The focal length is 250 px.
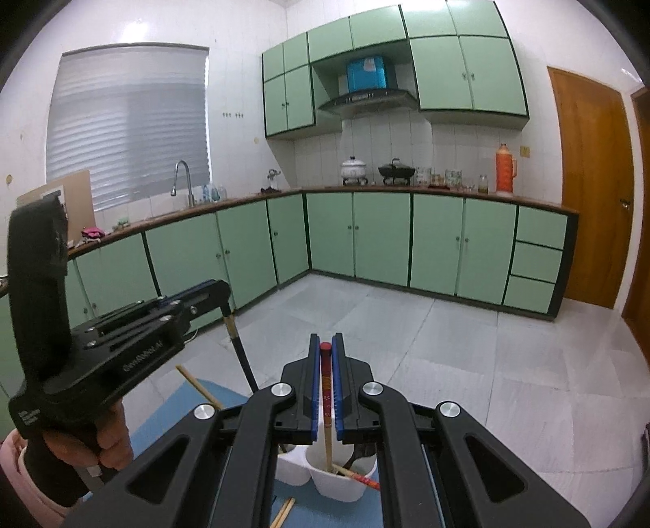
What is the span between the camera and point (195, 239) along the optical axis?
1.34m

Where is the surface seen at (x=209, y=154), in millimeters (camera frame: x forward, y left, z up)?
(1798, 990, 1046)

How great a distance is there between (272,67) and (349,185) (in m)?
1.59

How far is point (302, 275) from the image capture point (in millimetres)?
2338

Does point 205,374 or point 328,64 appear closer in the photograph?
point 205,374

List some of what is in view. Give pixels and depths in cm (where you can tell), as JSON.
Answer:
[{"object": "blue mat", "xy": [171, 423]}, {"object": "holder", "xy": [337, 490], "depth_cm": 20.3}, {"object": "red-topped wooden chopstick", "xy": [326, 410]}]

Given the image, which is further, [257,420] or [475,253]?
[475,253]

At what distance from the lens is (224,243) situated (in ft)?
5.00

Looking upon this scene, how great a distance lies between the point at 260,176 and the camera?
2302 mm

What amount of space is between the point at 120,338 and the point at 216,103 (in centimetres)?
241.5

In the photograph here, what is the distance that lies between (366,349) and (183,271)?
45.17 inches

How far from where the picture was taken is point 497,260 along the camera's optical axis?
136.1 cm

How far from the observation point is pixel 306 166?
2.61 metres

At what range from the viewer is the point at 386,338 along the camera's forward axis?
1370 mm

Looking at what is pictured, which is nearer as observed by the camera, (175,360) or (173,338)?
(173,338)

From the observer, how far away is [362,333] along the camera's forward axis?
4.724 ft

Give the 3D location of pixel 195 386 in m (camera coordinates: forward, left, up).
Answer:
(0.208, 0.130, -0.109)

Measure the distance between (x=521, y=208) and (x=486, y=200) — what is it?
0.25m
